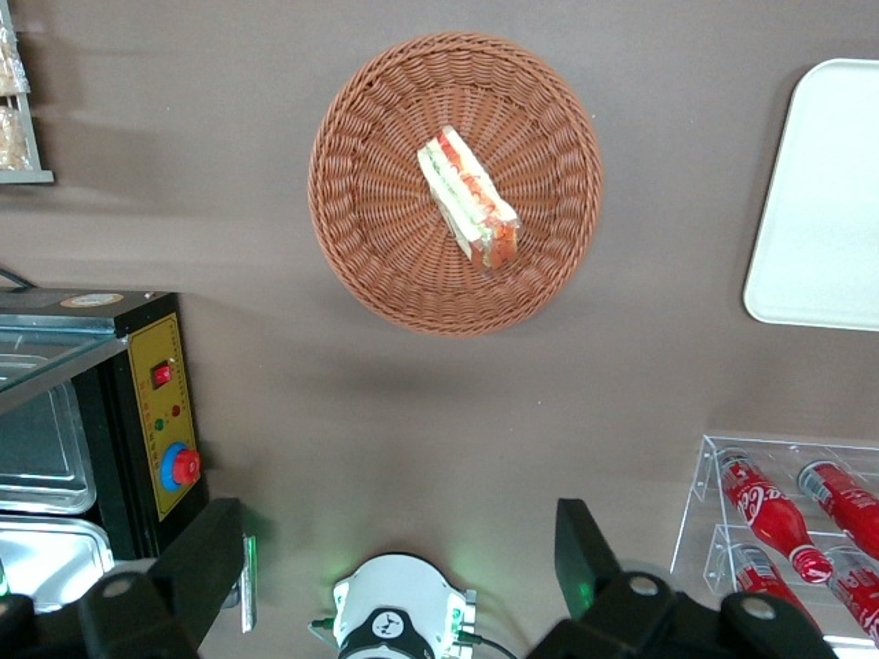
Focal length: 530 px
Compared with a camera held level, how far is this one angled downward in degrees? Approx. 72°.
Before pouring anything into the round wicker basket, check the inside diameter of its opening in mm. Approx. 275 mm.
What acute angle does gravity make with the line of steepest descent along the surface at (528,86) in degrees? Approx. 30°.
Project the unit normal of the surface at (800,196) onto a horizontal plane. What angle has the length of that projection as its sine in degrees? Approx. 2°.
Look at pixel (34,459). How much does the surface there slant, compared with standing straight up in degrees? Approx. 89°.
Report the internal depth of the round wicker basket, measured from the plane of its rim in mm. Approx. 45 mm.
